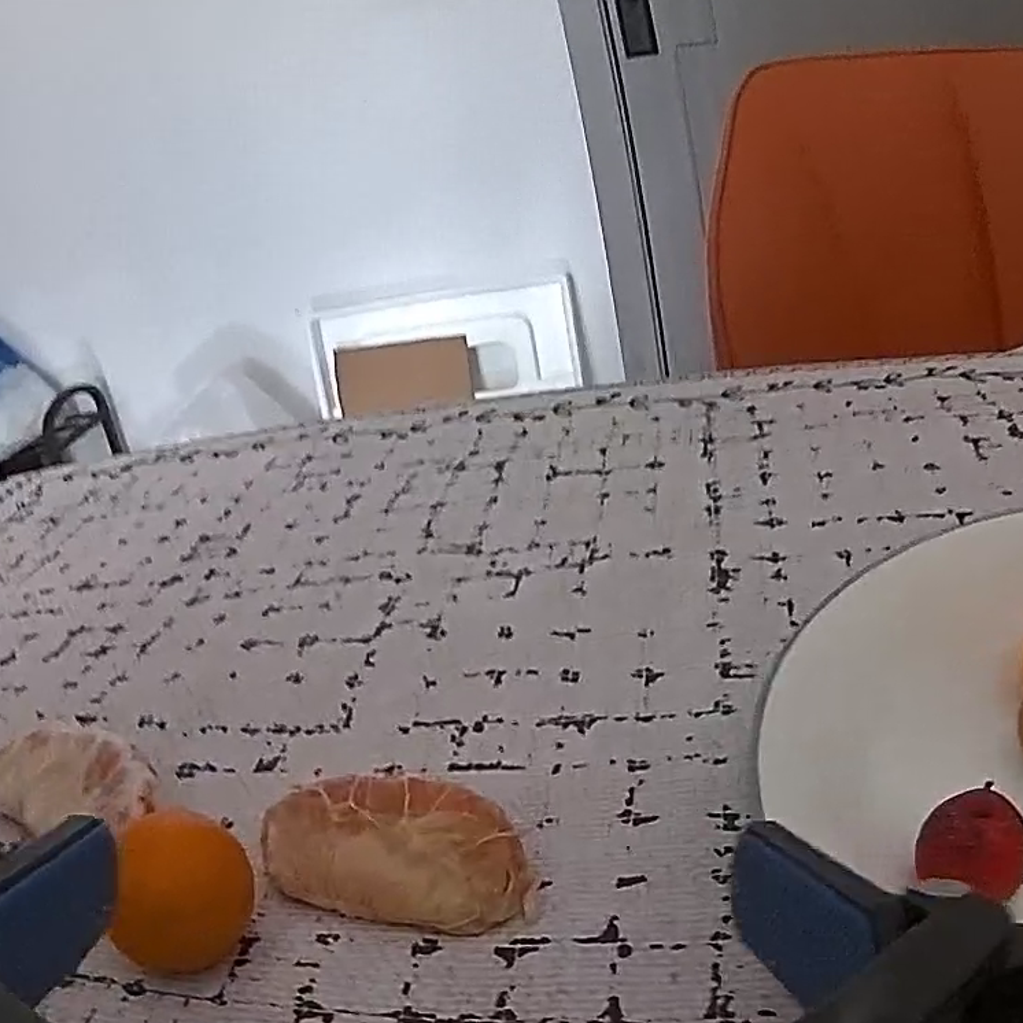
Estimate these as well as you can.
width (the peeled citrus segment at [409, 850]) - 3.4 cm
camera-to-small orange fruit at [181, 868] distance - 21.5 cm
